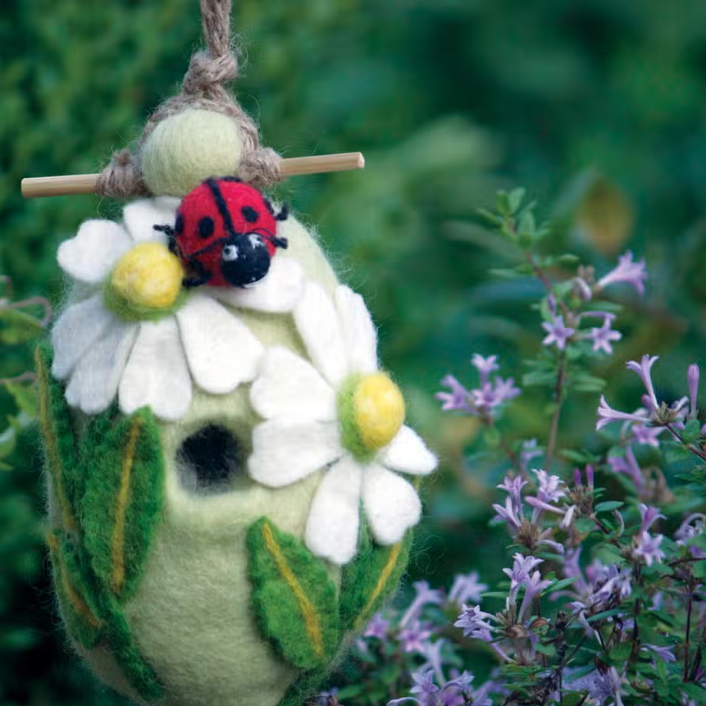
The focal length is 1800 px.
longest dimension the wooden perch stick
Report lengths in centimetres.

about 14.3 centimeters

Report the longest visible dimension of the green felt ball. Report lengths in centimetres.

about 4.3 centimeters

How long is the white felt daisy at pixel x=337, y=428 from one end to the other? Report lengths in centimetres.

about 10.8 centimeters

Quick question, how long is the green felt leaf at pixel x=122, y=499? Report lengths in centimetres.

about 7.2 centimeters

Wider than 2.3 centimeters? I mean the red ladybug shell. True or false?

true

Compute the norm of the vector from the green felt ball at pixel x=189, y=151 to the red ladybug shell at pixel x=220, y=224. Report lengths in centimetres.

about 4.3 centimeters

